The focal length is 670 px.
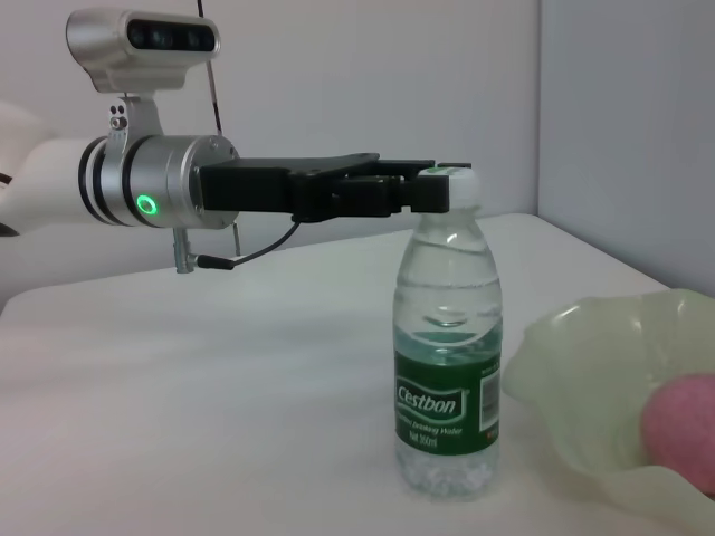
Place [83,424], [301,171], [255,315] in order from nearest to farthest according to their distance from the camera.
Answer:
1. [301,171]
2. [83,424]
3. [255,315]

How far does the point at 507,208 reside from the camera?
33.23 inches

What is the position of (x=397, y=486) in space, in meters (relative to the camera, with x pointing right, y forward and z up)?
(0.019, 0.393, -0.125)

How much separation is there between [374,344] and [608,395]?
186 mm

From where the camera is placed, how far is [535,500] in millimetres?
376

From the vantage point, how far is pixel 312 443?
436mm

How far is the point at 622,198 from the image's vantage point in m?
0.679

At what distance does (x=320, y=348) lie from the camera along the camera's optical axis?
552 millimetres

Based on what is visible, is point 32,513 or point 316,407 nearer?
point 32,513

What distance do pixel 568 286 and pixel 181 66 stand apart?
409 mm

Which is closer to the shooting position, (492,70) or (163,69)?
(163,69)

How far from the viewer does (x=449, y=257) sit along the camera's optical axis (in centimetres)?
34.0

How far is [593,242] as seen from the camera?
739mm

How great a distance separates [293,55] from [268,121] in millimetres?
74

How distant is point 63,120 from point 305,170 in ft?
1.513

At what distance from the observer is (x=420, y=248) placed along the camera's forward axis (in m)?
0.341

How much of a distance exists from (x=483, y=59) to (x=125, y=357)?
0.497 m

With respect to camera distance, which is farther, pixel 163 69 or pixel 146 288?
pixel 146 288

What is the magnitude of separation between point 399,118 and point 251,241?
222mm

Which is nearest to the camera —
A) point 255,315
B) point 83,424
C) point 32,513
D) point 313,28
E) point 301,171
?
point 301,171

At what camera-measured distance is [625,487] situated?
0.336 meters

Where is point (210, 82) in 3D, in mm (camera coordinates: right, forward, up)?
(-161, 709, 196)

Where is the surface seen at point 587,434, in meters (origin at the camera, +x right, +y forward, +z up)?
(0.136, 0.417, -0.101)
